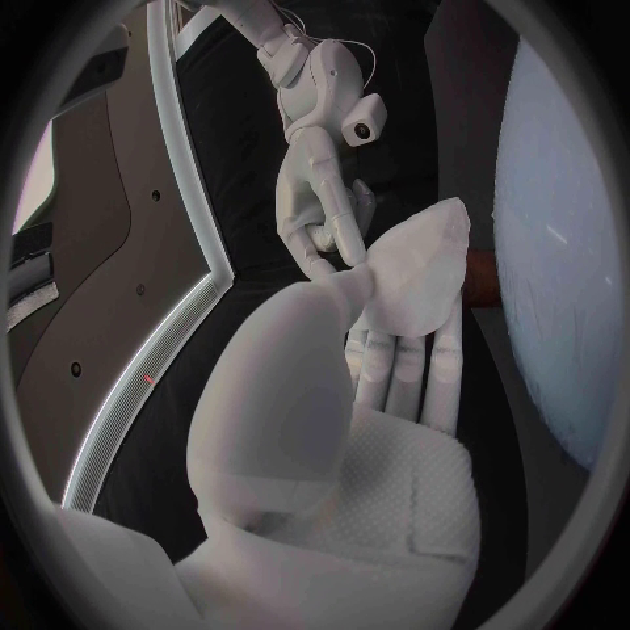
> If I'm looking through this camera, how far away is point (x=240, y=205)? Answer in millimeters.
1206 mm
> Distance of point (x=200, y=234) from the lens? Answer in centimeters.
121.8 cm
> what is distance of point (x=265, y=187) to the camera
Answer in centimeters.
107.8 cm
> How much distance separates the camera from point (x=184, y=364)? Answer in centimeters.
100.8 cm
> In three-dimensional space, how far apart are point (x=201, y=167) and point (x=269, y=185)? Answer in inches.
27.0 in
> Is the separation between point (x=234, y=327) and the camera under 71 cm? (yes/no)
No
